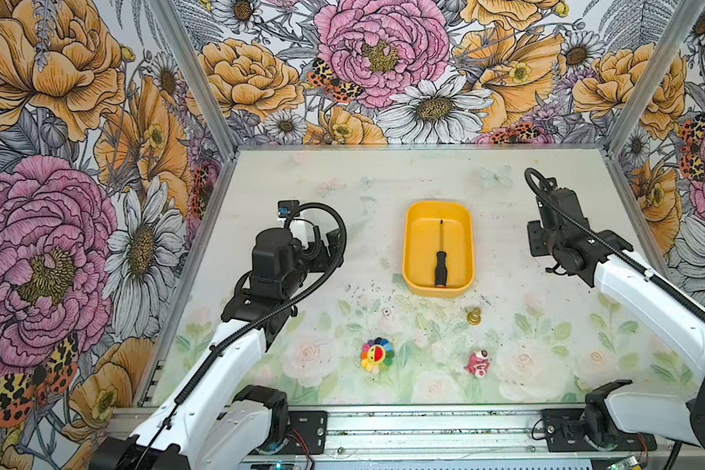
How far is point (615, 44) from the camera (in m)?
1.022
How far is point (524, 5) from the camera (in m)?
0.948
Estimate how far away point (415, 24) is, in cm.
97.9
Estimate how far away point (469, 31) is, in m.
0.993
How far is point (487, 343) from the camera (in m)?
0.864
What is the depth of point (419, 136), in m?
1.254
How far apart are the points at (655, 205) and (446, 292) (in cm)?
63.1
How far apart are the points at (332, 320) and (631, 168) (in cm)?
95.2
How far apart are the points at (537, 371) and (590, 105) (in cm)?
74.9
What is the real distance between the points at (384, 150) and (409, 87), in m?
0.229
